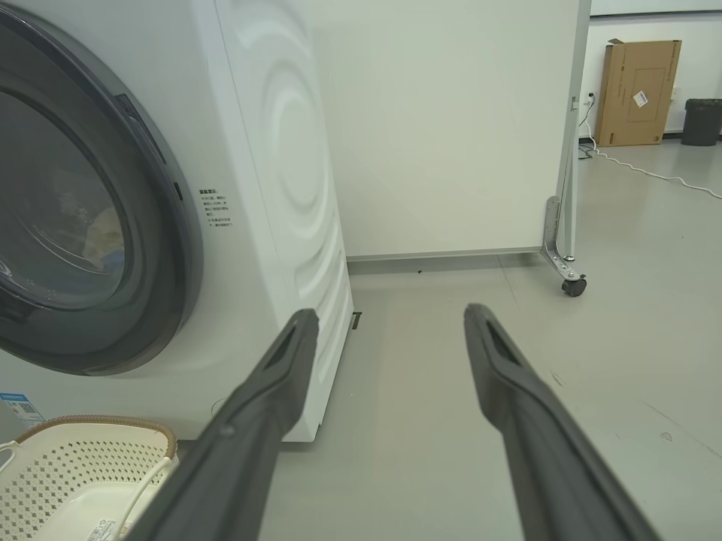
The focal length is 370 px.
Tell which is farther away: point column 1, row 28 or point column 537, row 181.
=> Point column 537, row 181.
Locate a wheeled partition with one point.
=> column 439, row 136
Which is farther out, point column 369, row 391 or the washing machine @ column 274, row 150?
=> Point column 369, row 391.
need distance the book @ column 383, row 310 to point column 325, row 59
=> Not visible.
